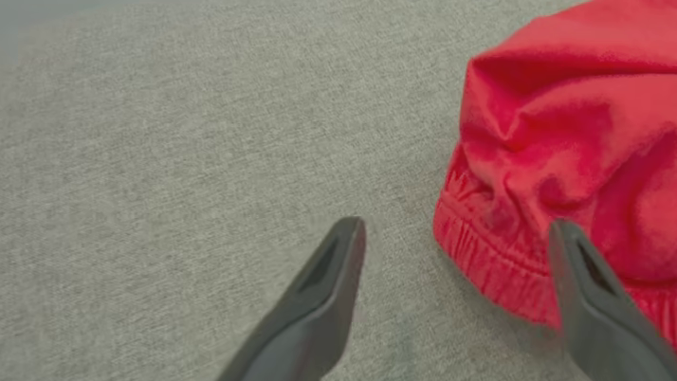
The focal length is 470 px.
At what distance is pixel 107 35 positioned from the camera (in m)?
0.272

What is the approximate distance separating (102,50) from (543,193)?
0.238m

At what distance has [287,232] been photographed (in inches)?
6.97

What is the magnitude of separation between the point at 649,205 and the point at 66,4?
62.9cm

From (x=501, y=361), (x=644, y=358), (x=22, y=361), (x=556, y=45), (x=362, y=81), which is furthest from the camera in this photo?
(x=362, y=81)

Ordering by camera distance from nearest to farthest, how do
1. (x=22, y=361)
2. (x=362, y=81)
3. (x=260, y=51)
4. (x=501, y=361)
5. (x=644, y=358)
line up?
(x=644, y=358), (x=501, y=361), (x=22, y=361), (x=362, y=81), (x=260, y=51)

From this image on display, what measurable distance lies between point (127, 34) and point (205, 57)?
0.172 feet

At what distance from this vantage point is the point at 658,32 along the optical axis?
115mm

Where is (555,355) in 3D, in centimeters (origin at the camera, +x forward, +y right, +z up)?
(13.7, 6.9, -5.4)

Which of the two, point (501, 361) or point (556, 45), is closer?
point (556, 45)

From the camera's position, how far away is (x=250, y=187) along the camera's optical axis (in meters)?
0.192

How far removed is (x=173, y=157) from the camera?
0.207 m

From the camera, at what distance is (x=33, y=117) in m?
0.236

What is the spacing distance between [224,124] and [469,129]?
4.74 inches

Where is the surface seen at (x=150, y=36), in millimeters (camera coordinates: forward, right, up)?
(266, -94, 79)

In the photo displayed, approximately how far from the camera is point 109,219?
0.631ft

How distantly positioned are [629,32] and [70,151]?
216 millimetres

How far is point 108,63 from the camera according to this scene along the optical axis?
10.02 inches

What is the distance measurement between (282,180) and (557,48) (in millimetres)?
114

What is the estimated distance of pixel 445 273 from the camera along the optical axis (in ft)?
0.520

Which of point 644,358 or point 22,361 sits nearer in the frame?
point 644,358

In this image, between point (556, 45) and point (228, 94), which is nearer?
point (556, 45)

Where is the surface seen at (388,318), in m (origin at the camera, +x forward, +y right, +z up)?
(0.153, 0.017, -0.043)
